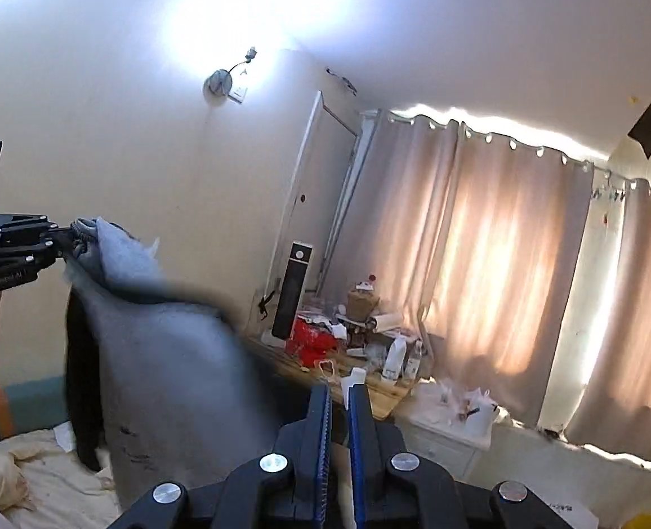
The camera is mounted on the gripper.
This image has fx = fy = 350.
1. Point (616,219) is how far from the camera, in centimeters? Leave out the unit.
140.0
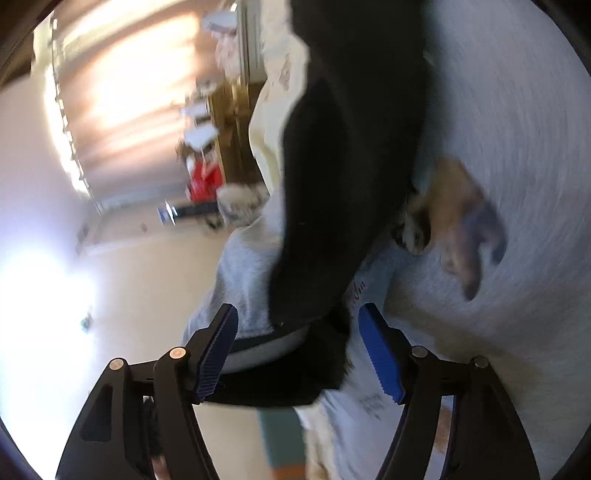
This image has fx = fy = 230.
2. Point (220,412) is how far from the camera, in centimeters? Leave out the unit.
74.6
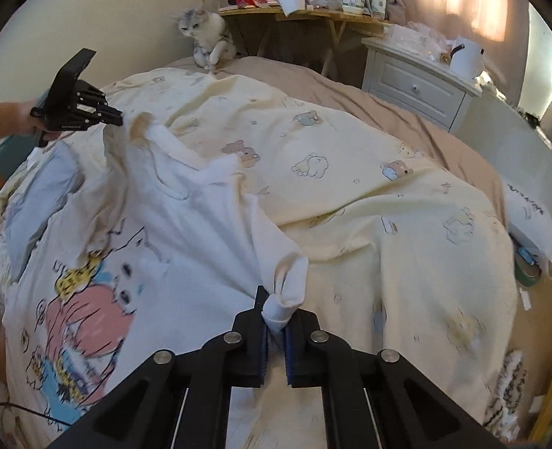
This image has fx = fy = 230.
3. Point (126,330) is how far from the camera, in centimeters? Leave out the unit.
22.8
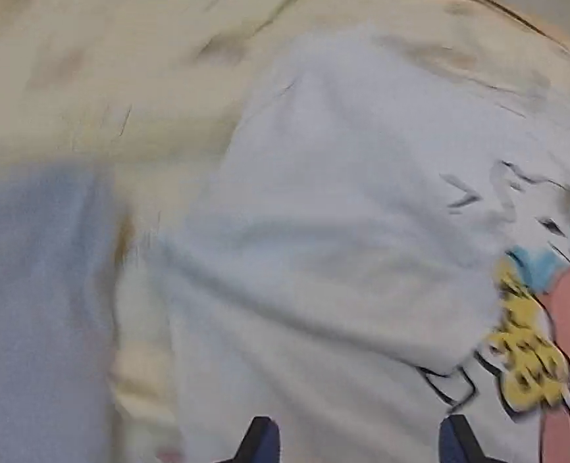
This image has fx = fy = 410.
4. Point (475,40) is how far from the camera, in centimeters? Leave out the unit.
42.6
